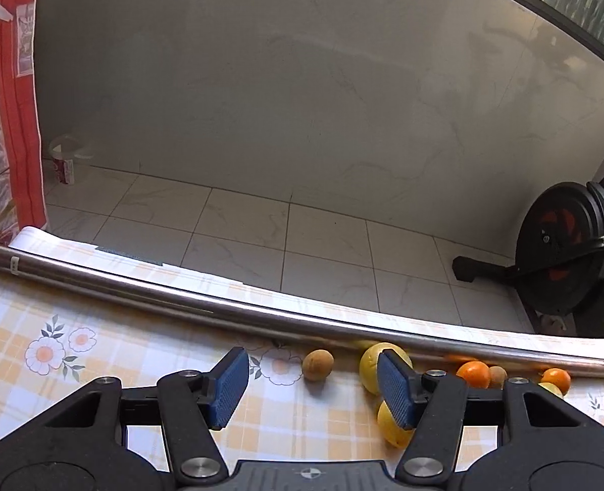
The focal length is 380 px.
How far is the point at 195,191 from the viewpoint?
53.52 inches

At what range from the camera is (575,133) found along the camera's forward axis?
1141 millimetres

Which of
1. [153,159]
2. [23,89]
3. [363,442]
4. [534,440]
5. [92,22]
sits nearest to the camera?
[534,440]

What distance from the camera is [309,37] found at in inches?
41.09

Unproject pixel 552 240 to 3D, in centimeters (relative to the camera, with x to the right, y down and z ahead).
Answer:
(86.9, -3.0, 110.9)

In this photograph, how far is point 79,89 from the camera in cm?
113.0

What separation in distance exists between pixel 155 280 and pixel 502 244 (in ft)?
5.006

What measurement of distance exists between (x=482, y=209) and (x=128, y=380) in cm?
143.6

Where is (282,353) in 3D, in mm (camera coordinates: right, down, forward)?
(-18, 98, 334)

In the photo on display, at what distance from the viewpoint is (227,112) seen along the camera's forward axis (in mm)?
1209

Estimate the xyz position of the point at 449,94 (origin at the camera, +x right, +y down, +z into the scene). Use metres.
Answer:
(0.488, -0.510, 1.125)

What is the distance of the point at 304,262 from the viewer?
1.202 m

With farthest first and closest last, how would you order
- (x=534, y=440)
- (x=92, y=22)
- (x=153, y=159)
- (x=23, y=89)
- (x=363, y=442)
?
(x=153, y=159)
(x=92, y=22)
(x=23, y=89)
(x=363, y=442)
(x=534, y=440)

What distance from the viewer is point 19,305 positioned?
0.289 metres

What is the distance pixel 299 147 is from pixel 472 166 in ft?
2.103

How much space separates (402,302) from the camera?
116.8 cm

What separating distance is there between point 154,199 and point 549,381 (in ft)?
4.146

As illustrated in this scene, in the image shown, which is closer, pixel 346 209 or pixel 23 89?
pixel 23 89

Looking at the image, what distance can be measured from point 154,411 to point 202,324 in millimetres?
245

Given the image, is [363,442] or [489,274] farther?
[489,274]

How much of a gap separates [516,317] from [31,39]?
1656 mm

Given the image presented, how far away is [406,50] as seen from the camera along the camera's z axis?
1.050m
